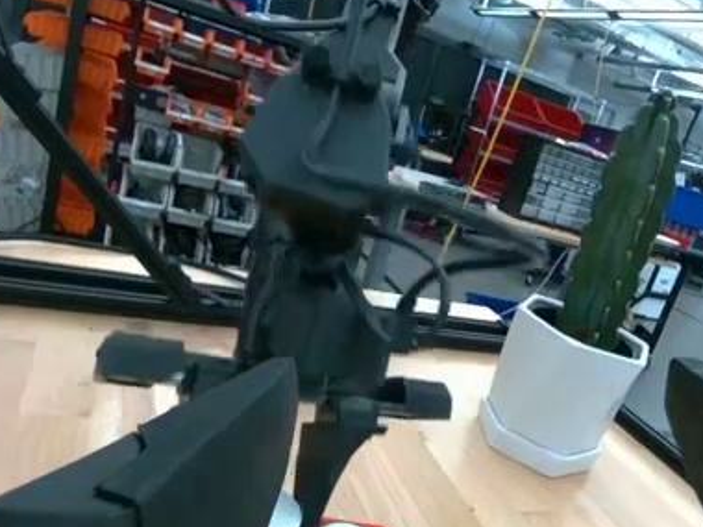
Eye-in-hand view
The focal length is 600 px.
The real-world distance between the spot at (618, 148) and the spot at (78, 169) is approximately 491 mm.
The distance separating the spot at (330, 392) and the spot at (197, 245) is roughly 2028 mm.
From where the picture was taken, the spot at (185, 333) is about 639 mm away.
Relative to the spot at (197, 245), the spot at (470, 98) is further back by 2365 mm.
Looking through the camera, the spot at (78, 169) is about 578 mm away.
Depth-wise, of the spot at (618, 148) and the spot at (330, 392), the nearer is the spot at (330, 392).
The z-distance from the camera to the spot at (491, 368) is 763 mm.
